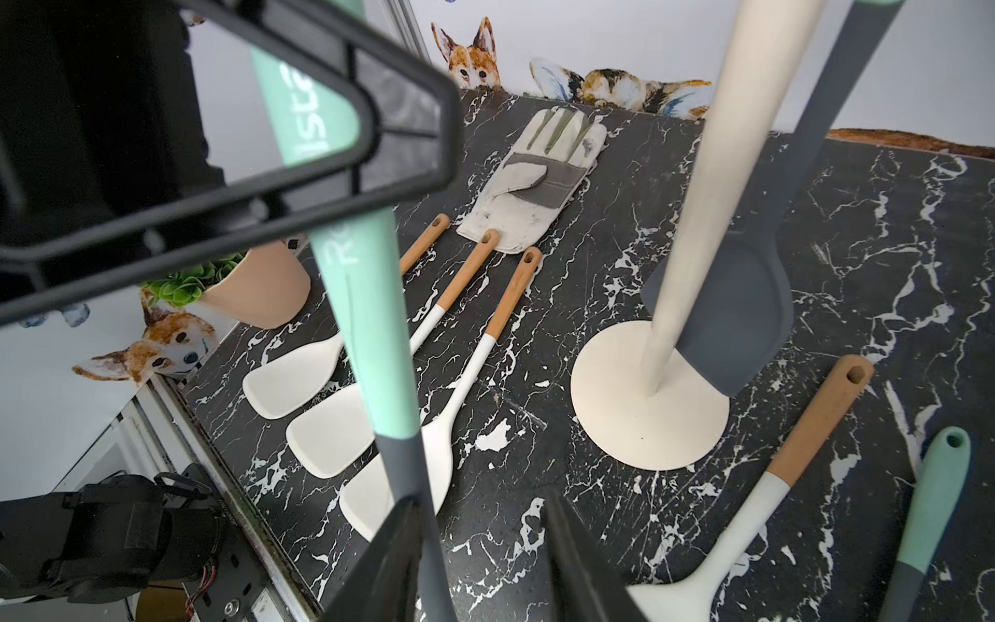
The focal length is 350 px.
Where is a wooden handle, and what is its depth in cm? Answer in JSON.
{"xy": [848, 379], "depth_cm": 29.6}
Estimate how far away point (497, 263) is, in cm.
46.3
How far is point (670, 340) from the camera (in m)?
0.238
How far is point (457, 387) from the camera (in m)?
0.388
